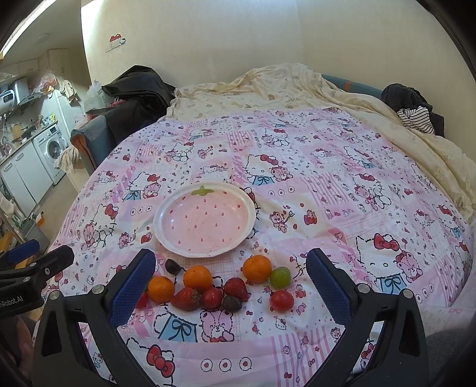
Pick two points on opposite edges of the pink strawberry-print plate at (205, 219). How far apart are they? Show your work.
Physical span ≈ 19.7 cm
Opposite edges: (153, 219), (255, 219)
Span in the image = 255 - 153 = 102 px
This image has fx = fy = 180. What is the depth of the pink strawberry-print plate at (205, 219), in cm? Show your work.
Depth = focal length · physical span / span in the image = 180 · 19.7 / 102 = 34.8 cm
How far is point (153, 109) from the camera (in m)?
1.064
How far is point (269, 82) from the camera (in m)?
1.200
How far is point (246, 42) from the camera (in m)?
1.172
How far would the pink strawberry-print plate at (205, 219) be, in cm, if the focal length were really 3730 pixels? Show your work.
Depth = focal length · physical span / span in the image = 3730 · 19.7 / 102 = 720.4 cm
